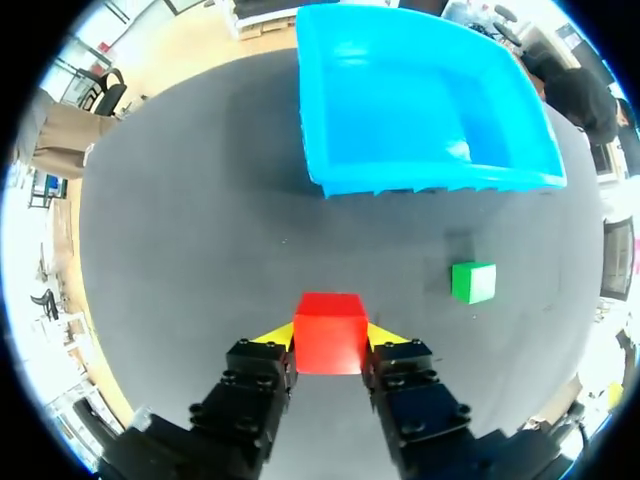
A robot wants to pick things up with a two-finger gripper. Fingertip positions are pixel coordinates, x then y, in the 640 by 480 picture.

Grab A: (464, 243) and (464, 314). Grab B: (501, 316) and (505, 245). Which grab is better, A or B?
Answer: A

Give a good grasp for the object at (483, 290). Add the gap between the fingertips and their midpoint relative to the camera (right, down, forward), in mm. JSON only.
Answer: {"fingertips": [[463, 309], [470, 247]], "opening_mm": 56, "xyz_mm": [121, 30, 154]}

